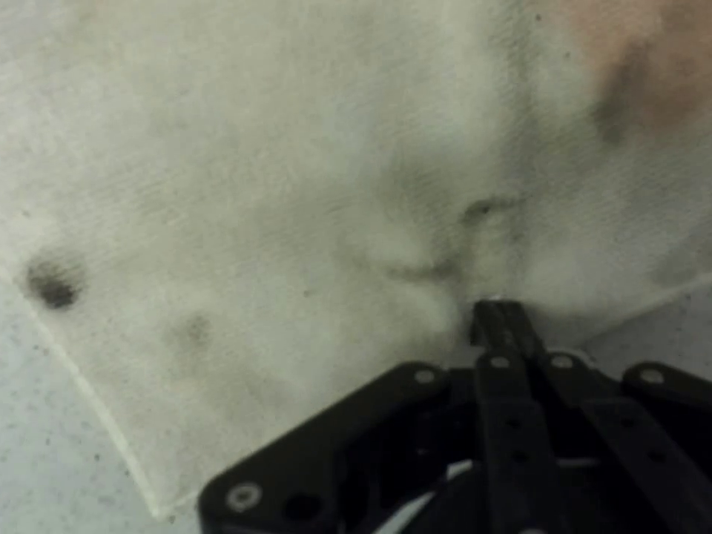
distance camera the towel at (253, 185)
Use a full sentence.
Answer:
In this image, the depth of the towel at (253, 185) is roughly 6.0 in.
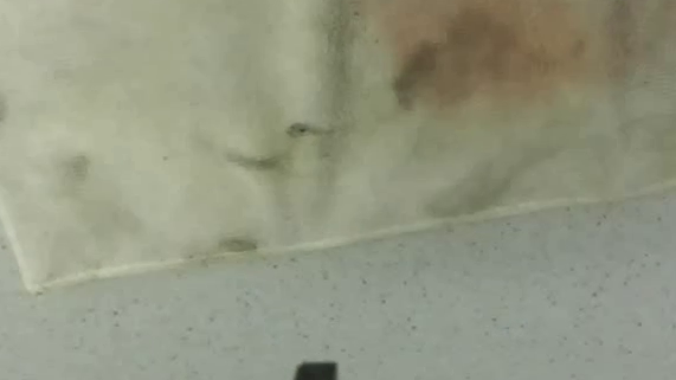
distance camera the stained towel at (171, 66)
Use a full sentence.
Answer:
In this image, the depth of the stained towel at (171, 66) is roughly 13.2 in.
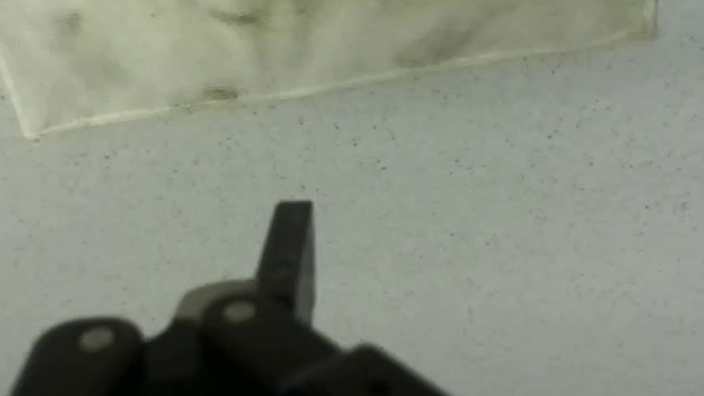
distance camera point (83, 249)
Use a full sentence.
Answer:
In this image, the depth of point (83, 249) is roughly 17.5 in.
